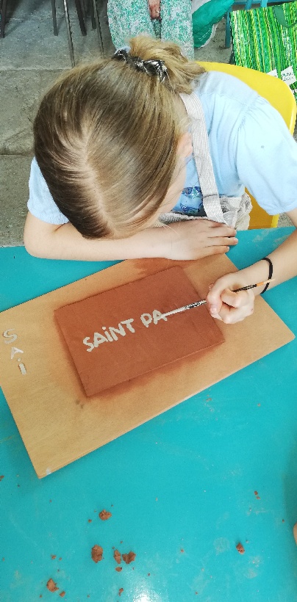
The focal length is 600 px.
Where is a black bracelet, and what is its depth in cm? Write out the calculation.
Pixel: (269, 274)
Edges: (262, 294), (268, 257)
Size in pixels = sqrt((268 - 262)**2 + (294 - 257)**2) = 37 px
Real size ~ 4.8 cm
Distance from the camera = focal length * real size / size in pixels = 600 * 4.8 / 37 = 77.8 cm
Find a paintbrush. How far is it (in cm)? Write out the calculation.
Pixel: (205, 302)
Edges: (161, 316), (274, 278)
Size in pixels = sqrt((274 - 161)**2 + (316 - 278)**2) = 119 px
Real size ~ 14.9 cm
Distance from the camera = focal length * real size / size in pixels = 600 * 14.9 / 119 = 75.1 cm
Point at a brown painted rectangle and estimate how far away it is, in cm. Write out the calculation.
Pixel: (134, 329)
Edges: (68, 349), (205, 307)
Size in pixels = sqrt((205 - 68)**2 + (349 - 307)**2) = 143 px
Real size ~ 17.4 cm
Distance from the camera = focal length * real size / size in pixels = 600 * 17.4 / 143 = 73.0 cm
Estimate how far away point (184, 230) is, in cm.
83.9
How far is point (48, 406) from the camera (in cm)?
67.0
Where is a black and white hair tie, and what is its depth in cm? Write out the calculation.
Pixel: (142, 64)
Edges: (115, 53), (167, 74)
Size in pixels = sqrt((167 - 115)**2 + (74 - 53)**2) = 56 px
Real size ~ 6.4 cm
Distance from the camera = focal length * real size / size in pixels = 600 * 6.4 / 56 = 68.6 cm
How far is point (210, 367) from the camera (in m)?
0.698
